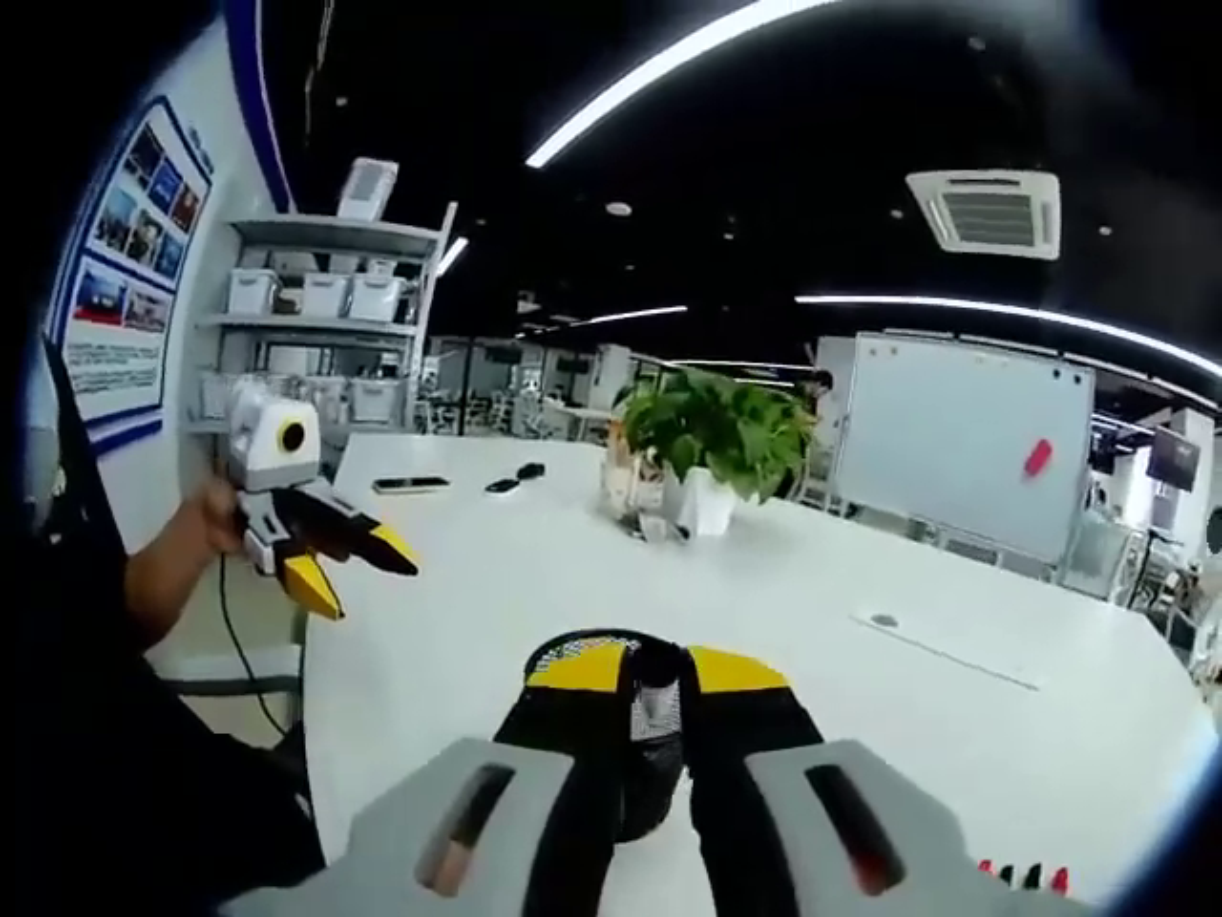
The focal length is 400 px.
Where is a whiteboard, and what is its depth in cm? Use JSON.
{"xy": [948, 419], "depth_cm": 100.7}
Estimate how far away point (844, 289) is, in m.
3.54
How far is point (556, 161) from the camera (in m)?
2.39
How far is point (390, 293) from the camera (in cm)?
177.3
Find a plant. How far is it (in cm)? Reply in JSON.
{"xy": [739, 430], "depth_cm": 64.1}
